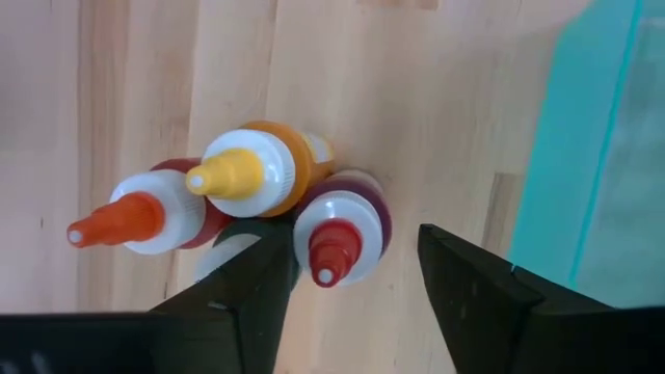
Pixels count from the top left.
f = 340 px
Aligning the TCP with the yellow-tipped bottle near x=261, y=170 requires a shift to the left.
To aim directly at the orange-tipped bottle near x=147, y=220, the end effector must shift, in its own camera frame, up.
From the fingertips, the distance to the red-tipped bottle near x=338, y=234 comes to 1.9 cm.
